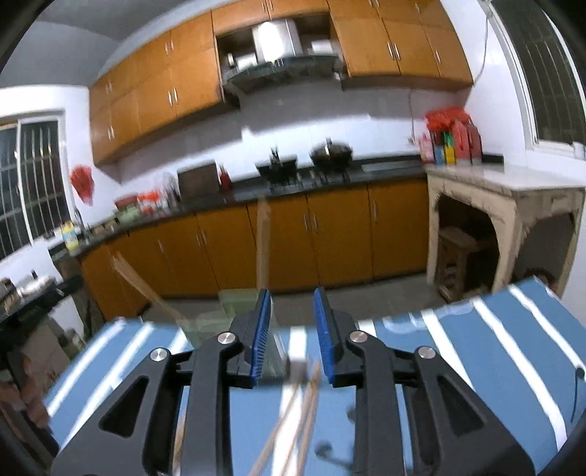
the surface at column 366, row 129 camera distance (metres):
1.68
closest to lens, the surface at column 306, row 126 or the surface at column 281, row 54:
surface at column 281, row 54
the surface at column 267, row 46 depth value (metres):
1.23
